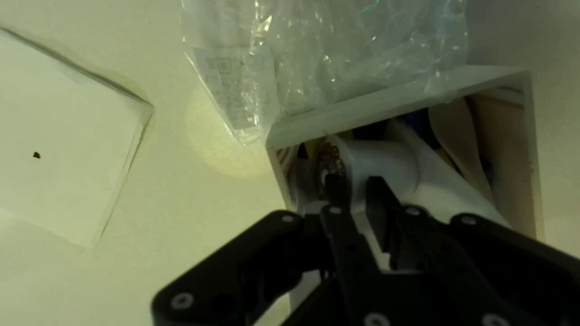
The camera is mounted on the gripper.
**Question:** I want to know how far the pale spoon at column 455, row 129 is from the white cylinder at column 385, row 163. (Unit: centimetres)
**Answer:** Roughly 7.9 cm.

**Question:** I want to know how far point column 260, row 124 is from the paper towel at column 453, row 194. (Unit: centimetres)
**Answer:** Roughly 11.7 cm.

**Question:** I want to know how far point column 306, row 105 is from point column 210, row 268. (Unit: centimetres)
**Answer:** Roughly 13.9 cm.

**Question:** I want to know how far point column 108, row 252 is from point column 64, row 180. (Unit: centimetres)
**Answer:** Roughly 6.4 cm.

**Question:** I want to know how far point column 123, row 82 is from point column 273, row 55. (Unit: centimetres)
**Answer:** Roughly 10.0 cm.

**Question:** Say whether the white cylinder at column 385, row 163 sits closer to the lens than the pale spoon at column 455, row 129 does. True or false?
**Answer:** True

